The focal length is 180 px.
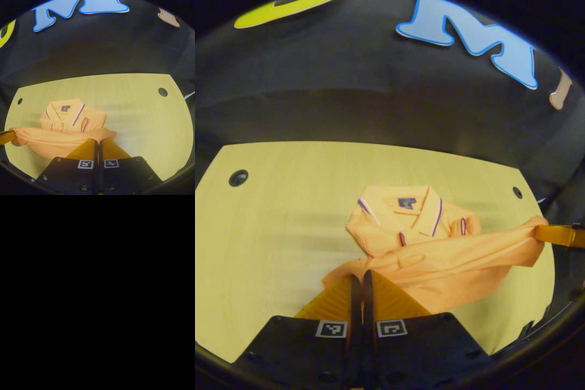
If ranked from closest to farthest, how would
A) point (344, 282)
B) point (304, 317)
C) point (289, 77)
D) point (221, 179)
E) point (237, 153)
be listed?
point (304, 317), point (344, 282), point (289, 77), point (221, 179), point (237, 153)

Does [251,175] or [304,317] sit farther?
[251,175]

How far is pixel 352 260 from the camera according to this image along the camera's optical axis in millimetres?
295

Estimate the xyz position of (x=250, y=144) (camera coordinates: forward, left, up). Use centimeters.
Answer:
(40.4, 44.1, 19.3)

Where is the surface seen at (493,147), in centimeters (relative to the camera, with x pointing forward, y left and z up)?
(52.1, -37.9, 19.0)

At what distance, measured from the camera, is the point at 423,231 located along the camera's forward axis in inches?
13.89

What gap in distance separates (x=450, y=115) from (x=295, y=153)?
0.447 m

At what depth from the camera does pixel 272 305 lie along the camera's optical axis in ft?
0.645

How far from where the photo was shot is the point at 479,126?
0.434 meters

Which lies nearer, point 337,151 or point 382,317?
point 382,317

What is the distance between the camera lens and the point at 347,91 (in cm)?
32.7

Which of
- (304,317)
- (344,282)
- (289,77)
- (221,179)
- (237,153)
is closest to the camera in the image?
(304,317)

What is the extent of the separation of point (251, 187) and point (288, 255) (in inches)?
8.93

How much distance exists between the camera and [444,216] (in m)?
0.385

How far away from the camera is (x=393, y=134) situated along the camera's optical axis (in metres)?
0.467

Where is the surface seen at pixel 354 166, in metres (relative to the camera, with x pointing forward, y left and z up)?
(0.441, 0.090, 0.087)

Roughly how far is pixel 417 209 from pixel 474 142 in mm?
342

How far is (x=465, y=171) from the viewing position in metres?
0.526

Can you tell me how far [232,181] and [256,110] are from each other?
23.2cm

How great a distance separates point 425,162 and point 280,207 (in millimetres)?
411

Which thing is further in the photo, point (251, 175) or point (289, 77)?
point (251, 175)

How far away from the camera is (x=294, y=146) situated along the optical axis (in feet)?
1.438

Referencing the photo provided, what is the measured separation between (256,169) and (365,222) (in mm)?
340
